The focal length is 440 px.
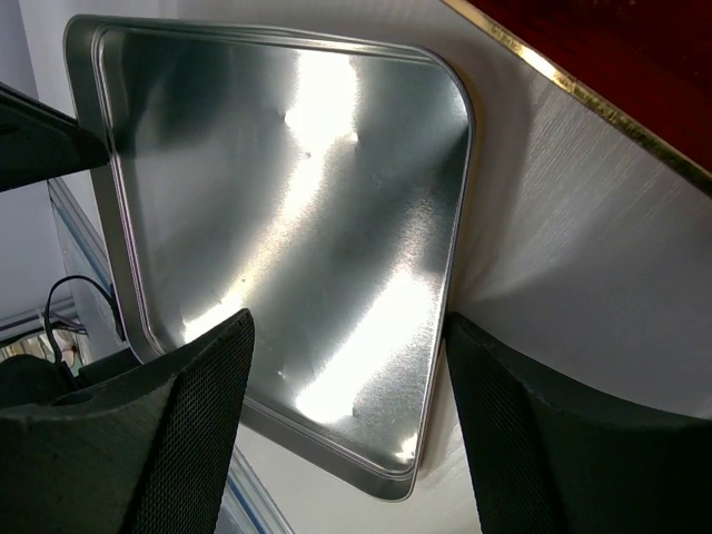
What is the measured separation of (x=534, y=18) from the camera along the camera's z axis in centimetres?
9.5

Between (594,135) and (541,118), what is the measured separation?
0.013 metres

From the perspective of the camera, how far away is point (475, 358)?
11.1 cm

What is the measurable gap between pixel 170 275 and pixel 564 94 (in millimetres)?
224

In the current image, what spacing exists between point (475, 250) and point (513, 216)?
0.056ft

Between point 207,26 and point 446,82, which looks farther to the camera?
point 207,26

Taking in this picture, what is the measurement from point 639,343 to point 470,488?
9.7 cm

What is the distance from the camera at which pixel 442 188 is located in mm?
128

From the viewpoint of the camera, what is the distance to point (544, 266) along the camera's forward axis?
116mm

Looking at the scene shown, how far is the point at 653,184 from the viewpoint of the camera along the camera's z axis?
0.092 meters

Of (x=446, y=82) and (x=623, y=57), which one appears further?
(x=446, y=82)

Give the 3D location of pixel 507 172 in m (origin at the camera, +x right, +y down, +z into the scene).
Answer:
(0.040, -0.025, 0.115)

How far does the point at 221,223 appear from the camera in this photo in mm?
203

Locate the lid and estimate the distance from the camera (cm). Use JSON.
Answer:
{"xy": [279, 200], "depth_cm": 17.4}

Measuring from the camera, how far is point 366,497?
0.760 feet

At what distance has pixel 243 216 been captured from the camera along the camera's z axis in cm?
19.1

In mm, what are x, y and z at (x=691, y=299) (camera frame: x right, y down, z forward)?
(73, 7, 95)

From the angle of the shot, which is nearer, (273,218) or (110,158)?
(273,218)
